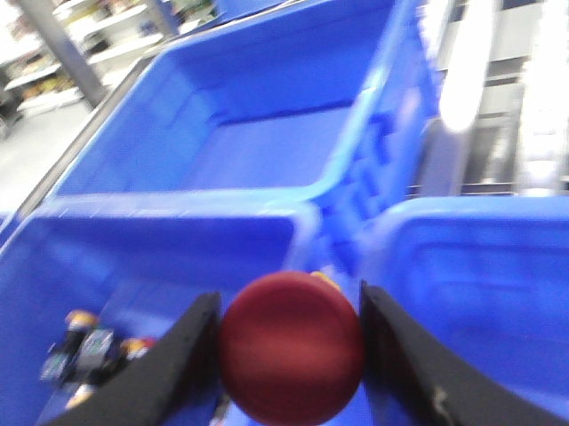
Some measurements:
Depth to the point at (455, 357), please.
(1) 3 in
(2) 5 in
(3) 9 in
1

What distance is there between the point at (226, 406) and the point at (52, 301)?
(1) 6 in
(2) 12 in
2

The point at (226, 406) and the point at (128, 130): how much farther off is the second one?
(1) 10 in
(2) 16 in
1

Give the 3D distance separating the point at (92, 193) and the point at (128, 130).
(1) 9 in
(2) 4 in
2

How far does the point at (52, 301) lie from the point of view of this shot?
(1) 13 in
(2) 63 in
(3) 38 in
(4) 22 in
4

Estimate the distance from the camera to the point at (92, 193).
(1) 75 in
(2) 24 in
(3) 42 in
2

